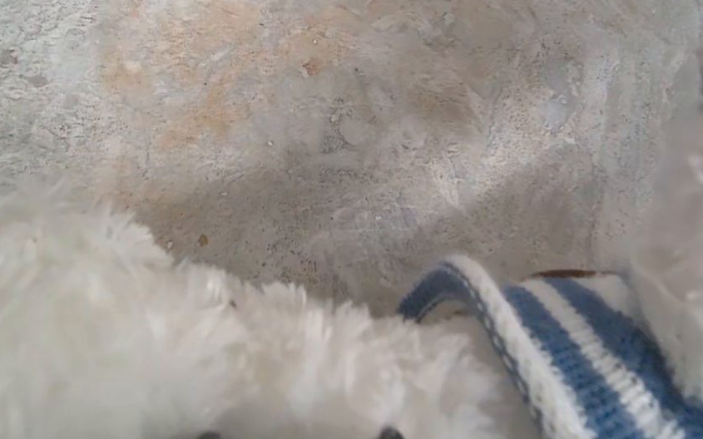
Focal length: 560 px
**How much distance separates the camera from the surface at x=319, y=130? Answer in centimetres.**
23.5

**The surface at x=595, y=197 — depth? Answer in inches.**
11.6

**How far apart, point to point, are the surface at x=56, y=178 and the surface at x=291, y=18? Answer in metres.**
0.117

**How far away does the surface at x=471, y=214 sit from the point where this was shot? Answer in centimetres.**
25.9

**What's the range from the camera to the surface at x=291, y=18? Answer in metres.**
0.240

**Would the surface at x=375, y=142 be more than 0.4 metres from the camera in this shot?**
no

